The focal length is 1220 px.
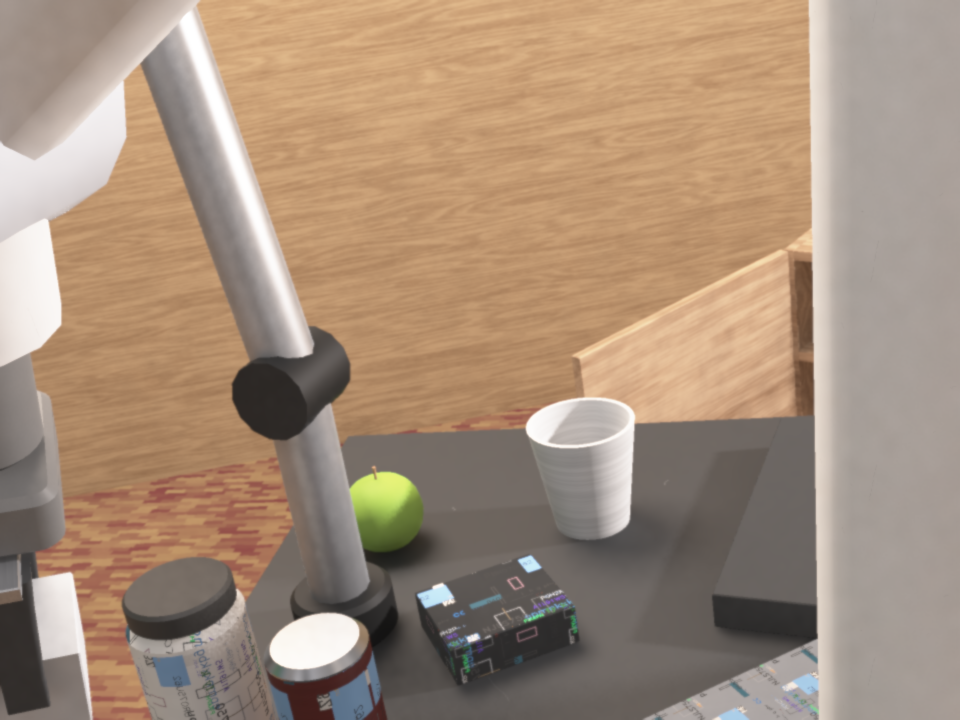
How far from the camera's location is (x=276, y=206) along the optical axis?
9.296 ft

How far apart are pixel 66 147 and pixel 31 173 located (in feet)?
0.062

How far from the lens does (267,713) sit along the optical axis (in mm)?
677

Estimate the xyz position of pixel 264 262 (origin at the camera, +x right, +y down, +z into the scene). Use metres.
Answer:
(-0.129, -0.058, 0.731)

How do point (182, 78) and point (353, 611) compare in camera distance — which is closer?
point (182, 78)

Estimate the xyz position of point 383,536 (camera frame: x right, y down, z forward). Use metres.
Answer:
(-0.071, 0.131, 0.905)

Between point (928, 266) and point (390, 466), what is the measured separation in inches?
31.38

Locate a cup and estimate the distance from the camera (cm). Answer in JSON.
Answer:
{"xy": [586, 470], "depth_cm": 87.3}

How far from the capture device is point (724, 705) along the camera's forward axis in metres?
0.703

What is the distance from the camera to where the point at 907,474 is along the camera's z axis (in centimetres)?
32.1

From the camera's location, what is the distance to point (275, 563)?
942 millimetres

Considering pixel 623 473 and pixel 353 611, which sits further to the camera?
pixel 623 473

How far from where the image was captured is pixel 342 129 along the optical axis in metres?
2.788

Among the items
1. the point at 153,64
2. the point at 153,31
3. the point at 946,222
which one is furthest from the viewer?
the point at 153,64

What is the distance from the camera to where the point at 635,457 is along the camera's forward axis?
1011 millimetres

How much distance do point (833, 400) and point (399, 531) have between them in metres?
0.607

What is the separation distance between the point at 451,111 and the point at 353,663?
2325mm

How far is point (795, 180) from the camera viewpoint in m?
2.979
